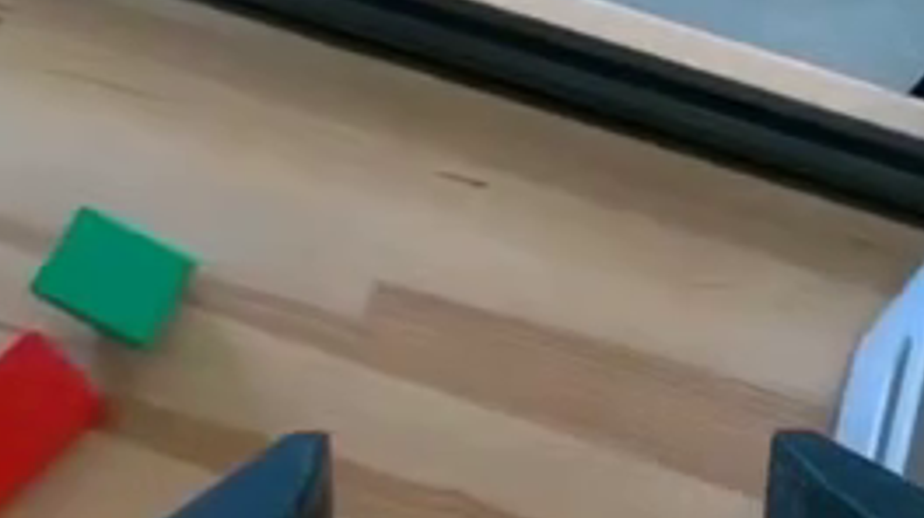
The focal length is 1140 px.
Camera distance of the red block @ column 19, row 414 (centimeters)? 32.3
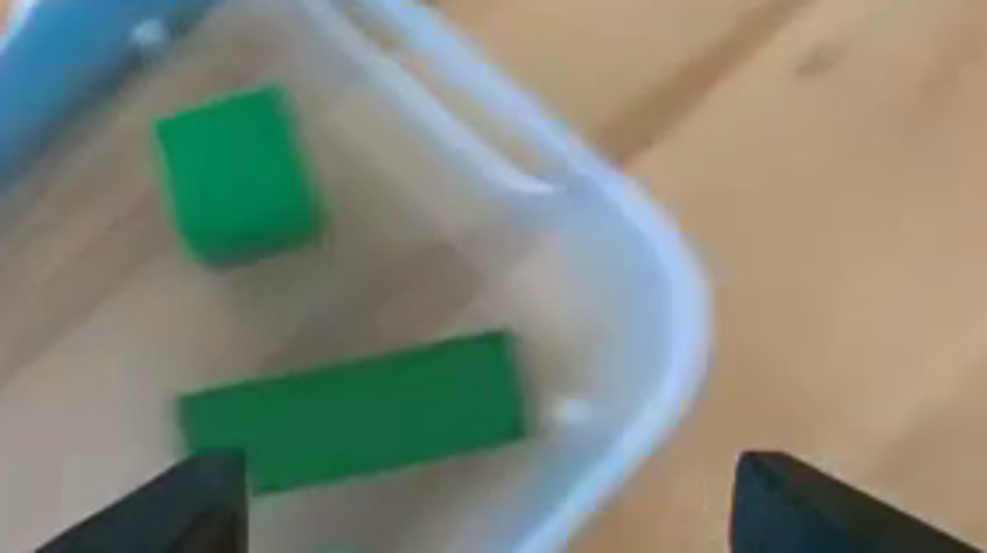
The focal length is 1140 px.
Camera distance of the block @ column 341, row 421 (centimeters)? 24.8
